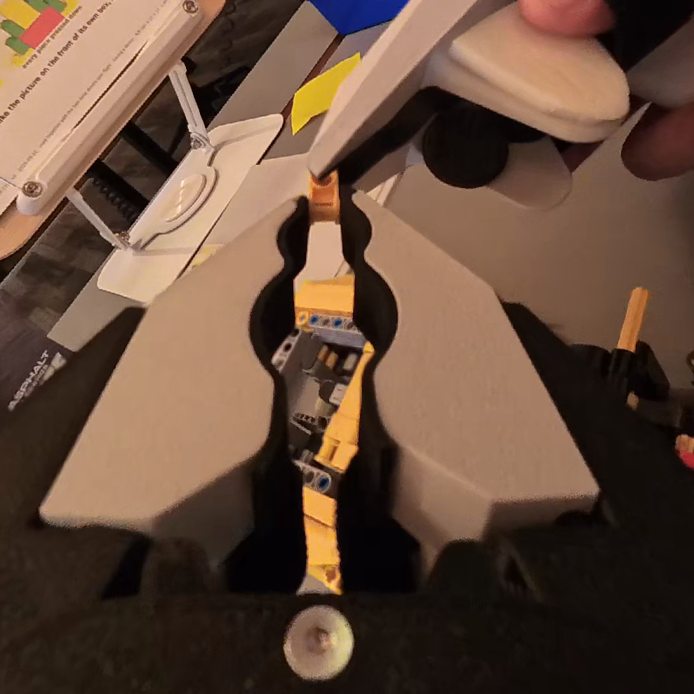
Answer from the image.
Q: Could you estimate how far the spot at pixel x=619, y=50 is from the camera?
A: ~13.7 cm
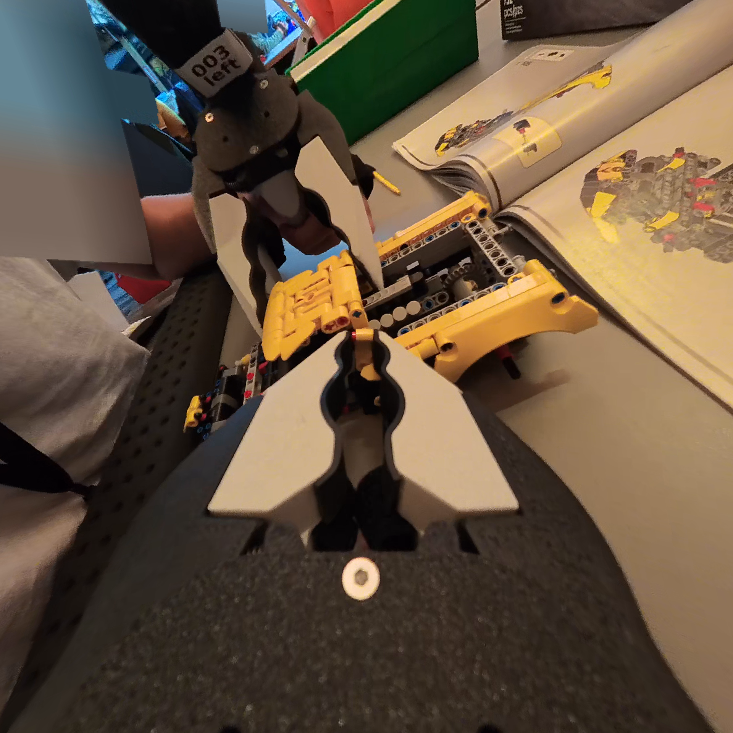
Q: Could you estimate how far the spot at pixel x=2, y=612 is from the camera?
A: ~18.9 cm
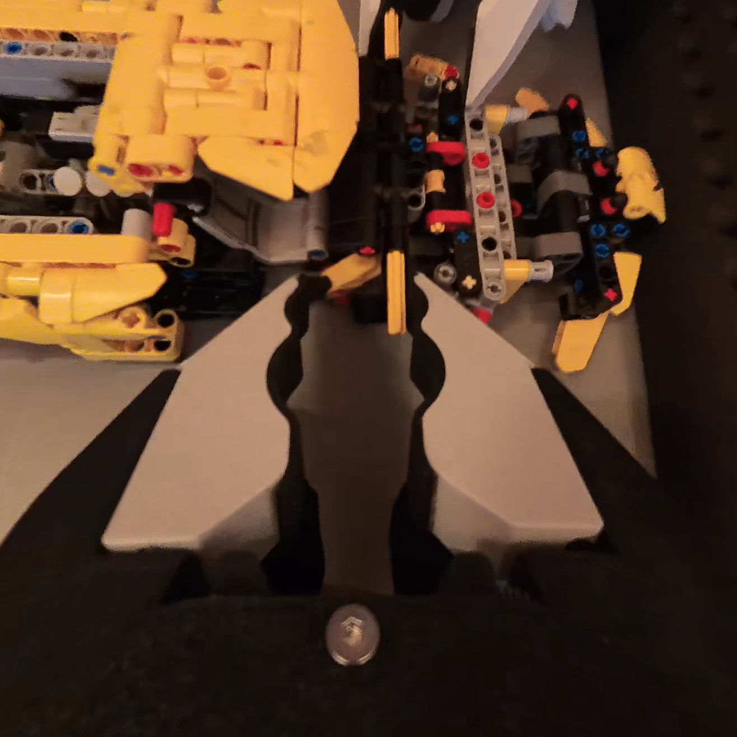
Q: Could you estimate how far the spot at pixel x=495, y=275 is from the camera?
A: ~14.0 cm
